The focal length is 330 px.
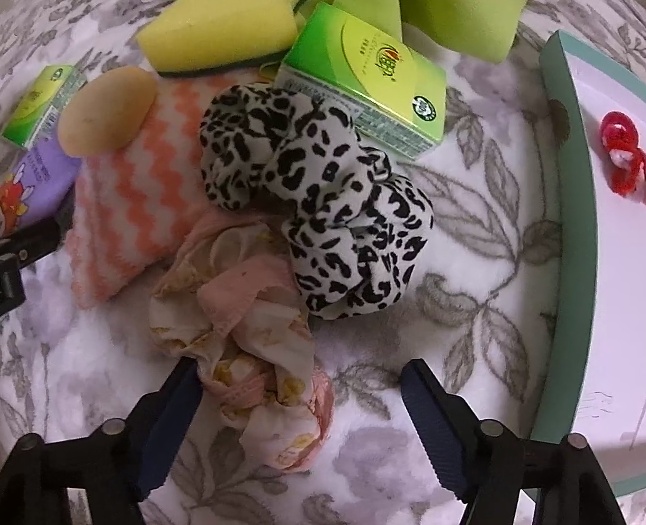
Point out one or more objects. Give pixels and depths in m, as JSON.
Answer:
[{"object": "larger green tissue pack", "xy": [368, 81], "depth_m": 0.100}, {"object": "leopard-print scrunchie", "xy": [320, 198], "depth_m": 0.089}, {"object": "green-rimmed white tray", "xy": [575, 218], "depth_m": 0.108}, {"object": "pink floral scrunchie", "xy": [251, 341], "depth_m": 0.093}]

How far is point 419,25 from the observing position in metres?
0.112

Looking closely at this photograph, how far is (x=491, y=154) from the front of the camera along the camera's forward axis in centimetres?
13.0

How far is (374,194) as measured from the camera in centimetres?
9.2

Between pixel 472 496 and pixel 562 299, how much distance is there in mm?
98

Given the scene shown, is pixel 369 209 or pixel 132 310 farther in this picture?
pixel 132 310

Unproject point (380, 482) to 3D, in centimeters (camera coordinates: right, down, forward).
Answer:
(2.6, 9.0, 11.0)

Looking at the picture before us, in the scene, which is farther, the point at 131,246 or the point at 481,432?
the point at 131,246

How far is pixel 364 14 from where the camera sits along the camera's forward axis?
0.105 meters

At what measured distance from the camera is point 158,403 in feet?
0.250

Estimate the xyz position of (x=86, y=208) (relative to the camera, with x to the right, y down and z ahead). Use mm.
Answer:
(-108, -26, 120)

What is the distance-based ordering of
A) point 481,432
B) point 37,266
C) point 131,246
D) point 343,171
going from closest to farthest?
point 481,432 → point 343,171 → point 131,246 → point 37,266

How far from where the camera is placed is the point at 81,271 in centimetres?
11.8

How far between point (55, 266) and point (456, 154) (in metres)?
0.211

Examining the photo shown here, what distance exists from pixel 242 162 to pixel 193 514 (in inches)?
6.04

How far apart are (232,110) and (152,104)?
0.051m

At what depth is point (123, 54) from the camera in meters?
0.156

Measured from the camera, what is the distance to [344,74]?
97mm
